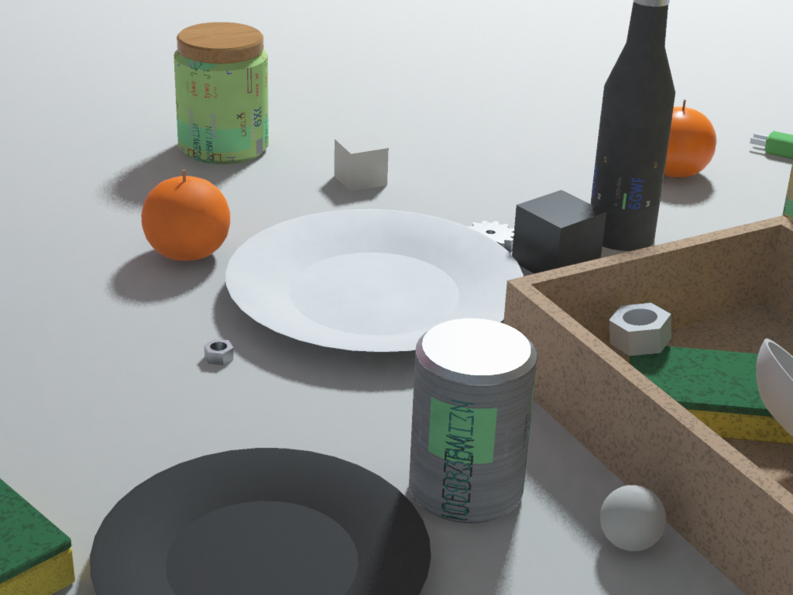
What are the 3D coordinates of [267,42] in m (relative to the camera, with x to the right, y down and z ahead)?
(-0.155, -0.306, 1.634)

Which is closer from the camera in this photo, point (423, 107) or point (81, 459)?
point (81, 459)

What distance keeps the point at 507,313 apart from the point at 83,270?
1.205 feet

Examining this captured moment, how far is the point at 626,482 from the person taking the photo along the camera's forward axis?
89.2 cm

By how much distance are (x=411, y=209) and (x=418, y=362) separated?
0.442 m

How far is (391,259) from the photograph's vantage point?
114.9 centimetres

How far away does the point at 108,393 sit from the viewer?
3.165ft

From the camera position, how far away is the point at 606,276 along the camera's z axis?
100.4 centimetres

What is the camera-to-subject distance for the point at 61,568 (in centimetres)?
77.8

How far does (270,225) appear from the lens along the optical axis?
3.958ft

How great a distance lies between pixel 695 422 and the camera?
82.6 centimetres

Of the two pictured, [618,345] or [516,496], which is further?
[618,345]

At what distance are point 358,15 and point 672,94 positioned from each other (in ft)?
2.278

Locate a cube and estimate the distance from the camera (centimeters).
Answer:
(361, 162), 126.5 centimeters

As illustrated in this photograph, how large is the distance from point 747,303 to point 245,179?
0.483m

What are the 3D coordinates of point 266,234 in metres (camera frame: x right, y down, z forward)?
(-0.110, -0.053, 1.148)

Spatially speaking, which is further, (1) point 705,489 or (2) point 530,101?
(2) point 530,101

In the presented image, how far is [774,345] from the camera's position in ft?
2.983
